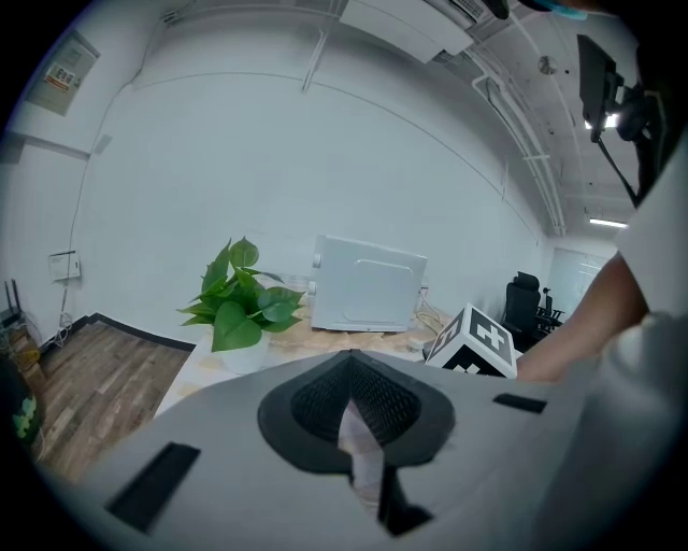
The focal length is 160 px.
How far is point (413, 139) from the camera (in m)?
1.071
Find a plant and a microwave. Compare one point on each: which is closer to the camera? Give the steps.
Plant: pixel (242, 302), depth ≈ 21.1 cm
Microwave: pixel (368, 285), depth ≈ 41.2 cm
Comparison: 21.1 < 41.2
Closer: plant
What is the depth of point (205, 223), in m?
0.797
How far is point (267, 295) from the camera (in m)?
0.236
